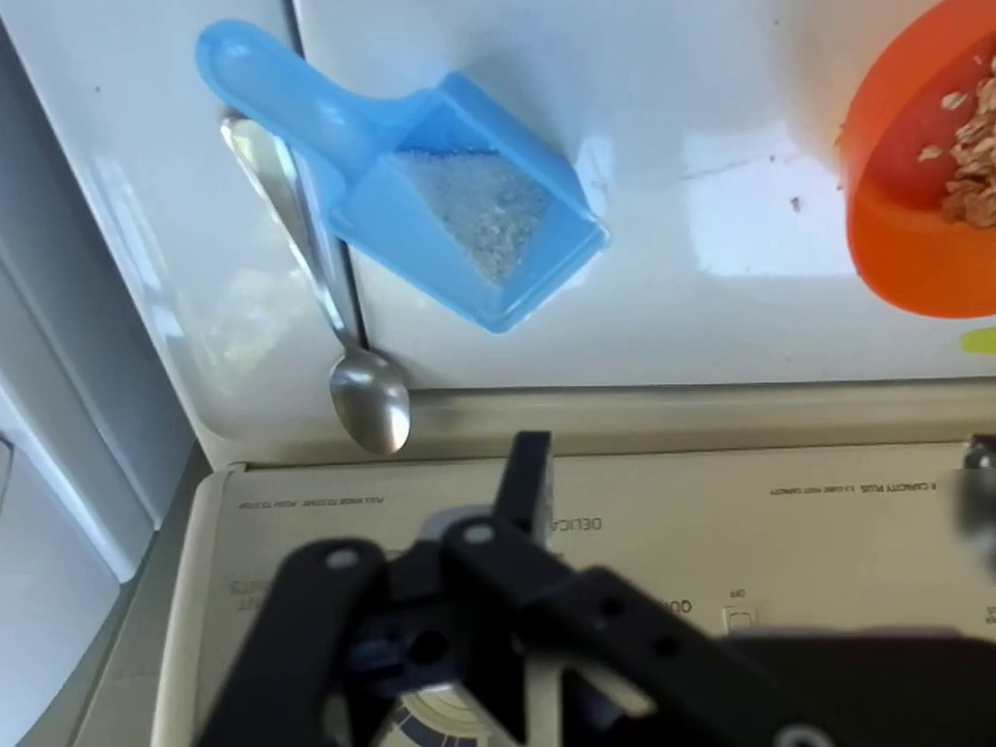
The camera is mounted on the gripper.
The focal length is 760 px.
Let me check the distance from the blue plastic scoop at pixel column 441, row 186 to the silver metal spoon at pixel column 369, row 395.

Straight line: 11.3 centimeters.

